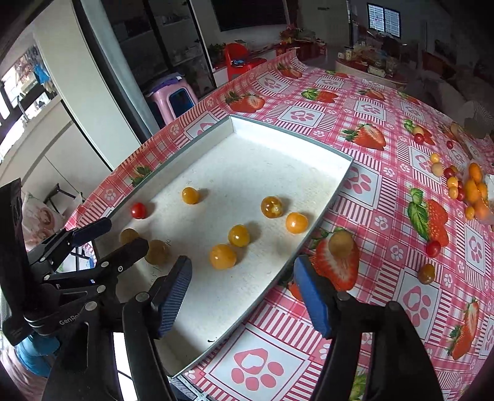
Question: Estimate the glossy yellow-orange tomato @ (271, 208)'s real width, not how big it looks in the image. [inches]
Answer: 0.9 in, roughly.

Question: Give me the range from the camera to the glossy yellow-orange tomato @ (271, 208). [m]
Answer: Somewhere near 0.190 m.

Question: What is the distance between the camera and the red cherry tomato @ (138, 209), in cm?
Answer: About 22.8 cm.

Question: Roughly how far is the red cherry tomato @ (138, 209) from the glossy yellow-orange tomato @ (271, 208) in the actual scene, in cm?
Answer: Around 17.4 cm.

